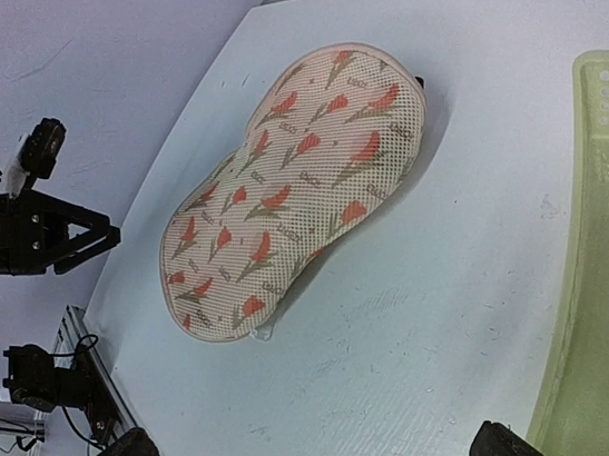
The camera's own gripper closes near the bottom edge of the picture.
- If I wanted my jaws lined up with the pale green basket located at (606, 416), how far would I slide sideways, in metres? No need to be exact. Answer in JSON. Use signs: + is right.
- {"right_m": 0.19}
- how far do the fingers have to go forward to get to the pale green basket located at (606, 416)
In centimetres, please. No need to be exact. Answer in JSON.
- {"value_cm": 6}
